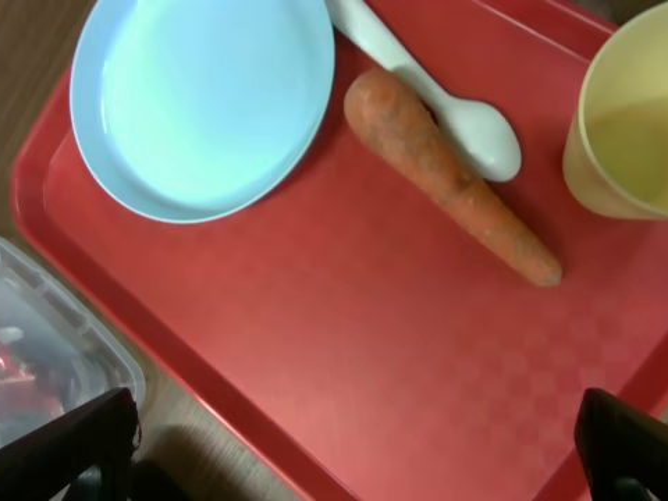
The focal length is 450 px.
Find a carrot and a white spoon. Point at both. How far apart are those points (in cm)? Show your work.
Carrot: pixel (386, 113), depth ≈ 22.6 cm
White spoon: pixel (476, 125), depth ≈ 24.1 cm
Gap across the image ≈ 4.9 cm
Depth gap = 24.1 − 22.6 = 1.5 cm
Straight-line distance = √(gap across the image² + depth gap²) = √(4.9² + 1.5²) = 5.1 cm
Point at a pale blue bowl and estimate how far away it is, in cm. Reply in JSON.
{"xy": [201, 81], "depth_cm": 29.5}
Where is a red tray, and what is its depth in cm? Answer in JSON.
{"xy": [393, 368], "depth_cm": 25.8}
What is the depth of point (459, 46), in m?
0.257
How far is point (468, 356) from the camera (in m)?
0.248
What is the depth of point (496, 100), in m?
0.250
